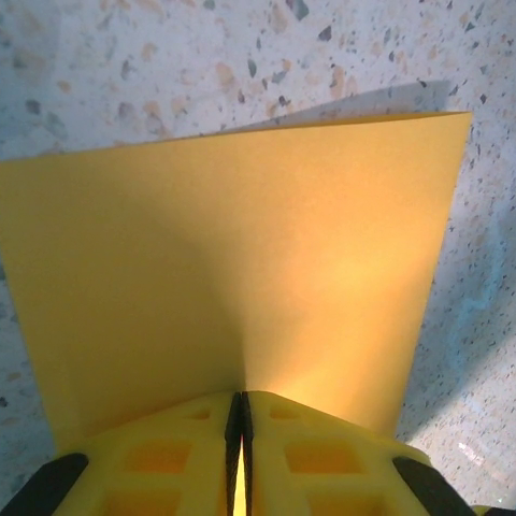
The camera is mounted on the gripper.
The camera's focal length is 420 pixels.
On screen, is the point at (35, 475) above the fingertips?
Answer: No.
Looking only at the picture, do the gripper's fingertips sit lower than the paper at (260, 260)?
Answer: Yes.
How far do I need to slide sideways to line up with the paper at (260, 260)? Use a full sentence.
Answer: The side offset from the fingertips to the paper works out to 4 mm right.
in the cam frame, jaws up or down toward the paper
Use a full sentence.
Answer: Seen from the hand camera, aiming at the paper calls for a shift up.
